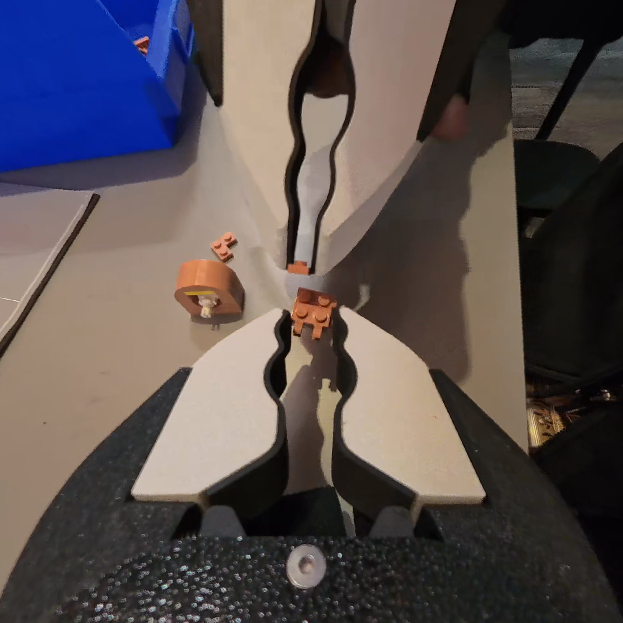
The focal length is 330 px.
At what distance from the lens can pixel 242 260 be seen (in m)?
0.215

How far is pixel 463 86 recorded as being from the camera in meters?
0.120

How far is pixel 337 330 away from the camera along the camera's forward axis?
11.8 centimetres

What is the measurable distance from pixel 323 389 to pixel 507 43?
1.032 feet

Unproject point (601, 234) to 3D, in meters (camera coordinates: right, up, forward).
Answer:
(0.171, 0.044, 0.201)

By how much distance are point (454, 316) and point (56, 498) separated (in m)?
0.178

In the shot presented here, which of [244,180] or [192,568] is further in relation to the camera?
[244,180]

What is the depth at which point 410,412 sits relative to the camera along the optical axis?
0.257 feet

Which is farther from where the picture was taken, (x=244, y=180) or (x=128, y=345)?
(x=128, y=345)

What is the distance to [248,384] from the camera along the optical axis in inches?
3.41

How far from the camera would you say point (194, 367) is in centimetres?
9.3

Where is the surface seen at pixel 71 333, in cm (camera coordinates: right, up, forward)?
(-14.8, -1.5, 20.3)

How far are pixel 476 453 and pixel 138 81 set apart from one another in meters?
0.274

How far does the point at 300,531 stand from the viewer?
140 millimetres

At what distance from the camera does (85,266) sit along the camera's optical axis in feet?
0.743

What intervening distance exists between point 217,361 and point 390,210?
0.167 metres

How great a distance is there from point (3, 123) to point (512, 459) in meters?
0.350

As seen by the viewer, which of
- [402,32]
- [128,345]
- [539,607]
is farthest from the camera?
[128,345]

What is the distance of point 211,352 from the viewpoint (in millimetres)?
99

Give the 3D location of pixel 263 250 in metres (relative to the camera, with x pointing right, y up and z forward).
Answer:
(-0.031, 0.037, 0.217)

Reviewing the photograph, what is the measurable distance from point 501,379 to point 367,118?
0.133 m

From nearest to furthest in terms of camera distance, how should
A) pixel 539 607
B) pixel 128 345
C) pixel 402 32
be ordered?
1. pixel 539 607
2. pixel 402 32
3. pixel 128 345
